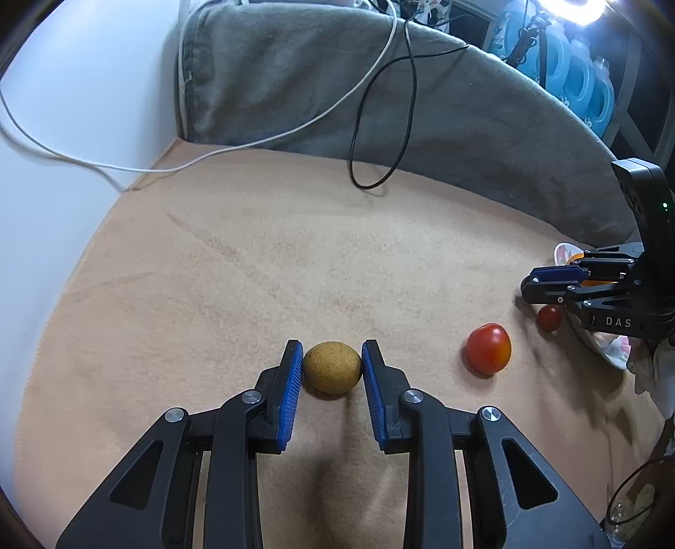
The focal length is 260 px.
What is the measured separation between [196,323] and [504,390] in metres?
0.201

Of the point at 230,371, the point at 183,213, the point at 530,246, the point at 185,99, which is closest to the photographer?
the point at 230,371

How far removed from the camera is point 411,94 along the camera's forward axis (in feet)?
0.722

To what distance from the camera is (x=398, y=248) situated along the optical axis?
0.202 metres

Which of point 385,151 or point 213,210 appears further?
point 385,151

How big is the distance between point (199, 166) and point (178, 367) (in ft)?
0.719

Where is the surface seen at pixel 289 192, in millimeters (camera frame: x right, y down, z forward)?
(-39, -80, 225)

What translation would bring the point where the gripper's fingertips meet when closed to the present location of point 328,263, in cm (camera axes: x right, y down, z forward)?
(-0.3, -4.7, 4.9)

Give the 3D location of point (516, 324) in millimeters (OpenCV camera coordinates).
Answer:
(152, 37, 174)

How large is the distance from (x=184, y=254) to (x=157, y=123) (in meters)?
0.190

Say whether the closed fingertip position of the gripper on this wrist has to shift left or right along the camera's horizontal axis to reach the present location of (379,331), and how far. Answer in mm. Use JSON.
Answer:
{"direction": "right", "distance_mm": 28}

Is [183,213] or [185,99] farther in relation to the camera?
[185,99]

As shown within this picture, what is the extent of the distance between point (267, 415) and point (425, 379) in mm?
101

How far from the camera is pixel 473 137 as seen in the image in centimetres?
24.5

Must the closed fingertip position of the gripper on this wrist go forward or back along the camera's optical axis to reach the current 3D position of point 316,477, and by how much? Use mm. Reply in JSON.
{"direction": "back", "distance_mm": 36}

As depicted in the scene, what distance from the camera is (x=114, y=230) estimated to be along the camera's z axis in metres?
0.163

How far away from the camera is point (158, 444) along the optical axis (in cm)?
5.1

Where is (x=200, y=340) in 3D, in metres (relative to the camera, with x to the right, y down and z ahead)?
(-0.073, 0.033, 0.129)

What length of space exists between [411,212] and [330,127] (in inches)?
5.40

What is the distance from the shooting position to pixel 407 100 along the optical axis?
226 mm

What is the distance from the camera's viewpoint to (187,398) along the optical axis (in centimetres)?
10.7

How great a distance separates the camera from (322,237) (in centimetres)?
19.5

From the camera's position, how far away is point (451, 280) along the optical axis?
0.191 m

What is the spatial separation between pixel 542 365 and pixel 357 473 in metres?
0.168

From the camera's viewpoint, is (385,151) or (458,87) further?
(385,151)

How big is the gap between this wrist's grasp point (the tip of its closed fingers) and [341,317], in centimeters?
2.8

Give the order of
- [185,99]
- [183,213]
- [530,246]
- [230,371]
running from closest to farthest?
[230,371] → [183,213] → [185,99] → [530,246]
